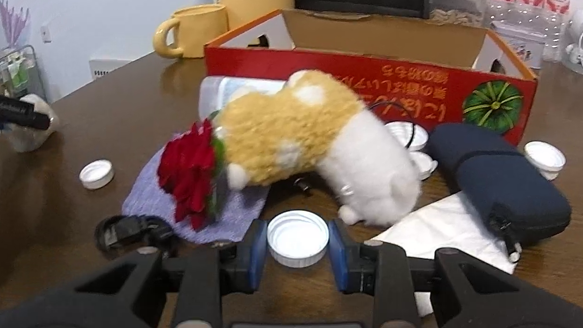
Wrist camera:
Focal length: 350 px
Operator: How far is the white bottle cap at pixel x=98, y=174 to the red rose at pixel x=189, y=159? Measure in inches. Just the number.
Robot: 4.8
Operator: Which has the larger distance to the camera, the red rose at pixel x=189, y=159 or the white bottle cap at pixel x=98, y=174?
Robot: white bottle cap
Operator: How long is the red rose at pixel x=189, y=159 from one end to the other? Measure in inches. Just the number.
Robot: 2.3
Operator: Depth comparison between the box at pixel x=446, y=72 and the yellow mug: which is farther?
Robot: yellow mug
